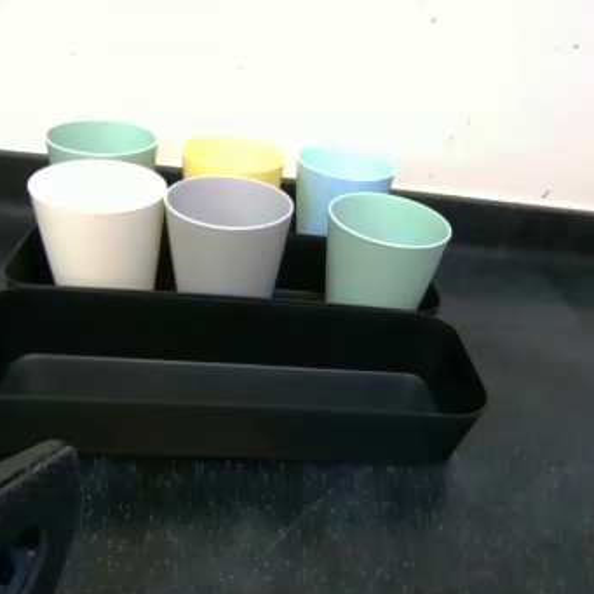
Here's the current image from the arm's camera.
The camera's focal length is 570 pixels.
If the yellow cup at 251,150 and the teal cup at 413,232 got mixed up and traded places, where would the yellow cup at 251,150 sit relative to the teal cup at 413,232 afterward, left or right? Return JSON. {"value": "right"}
Suppose someone rolled the yellow cup at 251,150 directly at the teal cup at 413,232. Would it head toward the left or right of the photo? Return JSON. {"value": "right"}
Which way, left or right, should you tell someone standing behind the camera and facing the same way to turn so the tray at 128,373 is straight ahead? Return JSON. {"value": "left"}
